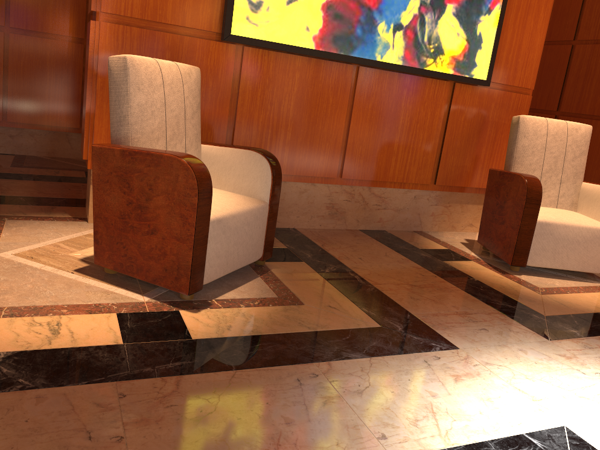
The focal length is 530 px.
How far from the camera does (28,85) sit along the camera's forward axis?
4641mm

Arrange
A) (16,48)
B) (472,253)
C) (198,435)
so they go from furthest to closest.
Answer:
(16,48) → (472,253) → (198,435)

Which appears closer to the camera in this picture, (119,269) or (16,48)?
(119,269)

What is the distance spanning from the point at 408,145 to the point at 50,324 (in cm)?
267

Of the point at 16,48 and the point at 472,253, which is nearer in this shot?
the point at 472,253

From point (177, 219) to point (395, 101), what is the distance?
6.77 ft

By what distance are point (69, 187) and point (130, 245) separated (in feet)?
6.26

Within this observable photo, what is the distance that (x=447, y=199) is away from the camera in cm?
411

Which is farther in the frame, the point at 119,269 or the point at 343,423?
the point at 119,269

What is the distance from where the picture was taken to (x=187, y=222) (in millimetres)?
2116

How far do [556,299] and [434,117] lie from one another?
152cm

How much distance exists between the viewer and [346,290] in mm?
2623

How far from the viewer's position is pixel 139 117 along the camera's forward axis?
2321 mm

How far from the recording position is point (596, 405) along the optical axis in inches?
74.0

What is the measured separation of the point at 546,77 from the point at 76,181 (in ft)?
17.6

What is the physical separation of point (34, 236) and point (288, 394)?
177cm

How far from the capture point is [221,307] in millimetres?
2226

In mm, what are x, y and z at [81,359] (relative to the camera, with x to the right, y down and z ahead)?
(-687, 423, 1697)

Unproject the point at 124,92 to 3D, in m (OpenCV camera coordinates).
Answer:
(-0.75, -0.57, 2.27)

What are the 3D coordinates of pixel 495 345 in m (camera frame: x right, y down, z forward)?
(0.81, 0.50, 2.24)

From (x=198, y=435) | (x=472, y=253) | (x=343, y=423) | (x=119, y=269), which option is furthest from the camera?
(x=472, y=253)

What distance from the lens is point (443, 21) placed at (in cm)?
354

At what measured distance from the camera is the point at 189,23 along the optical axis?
2.97 meters
